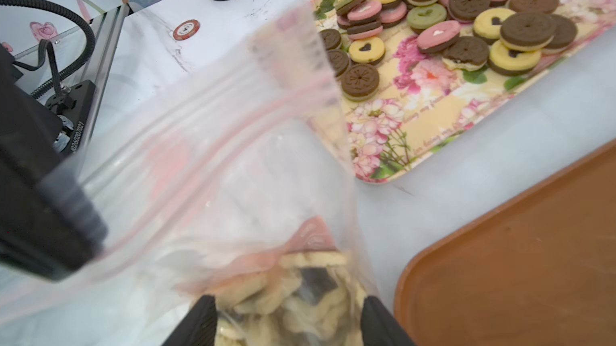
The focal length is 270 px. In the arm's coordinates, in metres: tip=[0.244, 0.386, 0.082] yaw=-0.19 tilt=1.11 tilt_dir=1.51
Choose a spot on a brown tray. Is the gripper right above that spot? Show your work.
Brown tray: pixel (539, 303)
Going straight down, the gripper lands at: (319, 336)
Error right in the picture ≈ 0.106 m
Error up in the picture ≈ 0.010 m
Picture right, in the arm's axes = (cos(yaw), sin(yaw)) = (cos(-0.19), sin(-0.19)) = (0.982, -0.189)
Picture up, in the arm's axes = (-sin(yaw), cos(yaw)) = (0.189, 0.982)
Move = error right × picture right + error up × picture up = 0.106 × (0.982, -0.189) + 0.010 × (0.189, 0.982) = (0.106, -0.010) m
Goal = tip + move = (0.244, 0.386) + (0.106, -0.010) = (0.350, 0.376) m
Length of the move = √(0.106² + (-0.010)²) = 0.106 m
Lined up (within 0.02 m)? 0.106 ≥ 0.02, so no
